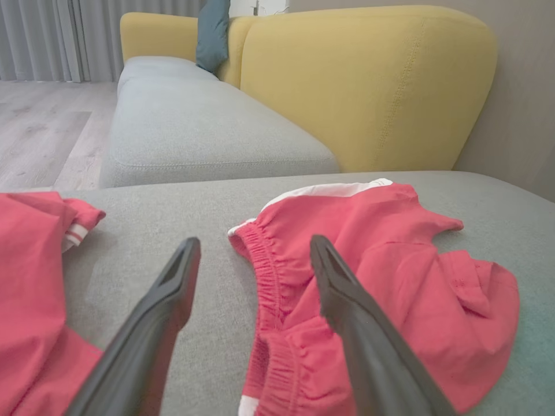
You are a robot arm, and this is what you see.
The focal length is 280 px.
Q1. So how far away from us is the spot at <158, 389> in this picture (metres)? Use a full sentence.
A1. From where the picture was taken, the spot at <158, 389> is about 0.062 meters away.

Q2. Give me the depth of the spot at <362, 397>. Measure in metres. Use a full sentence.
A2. The spot at <362, 397> lies at roughly 0.062 meters from the camera.

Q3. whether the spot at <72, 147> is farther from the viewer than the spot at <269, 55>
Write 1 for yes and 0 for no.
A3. 1

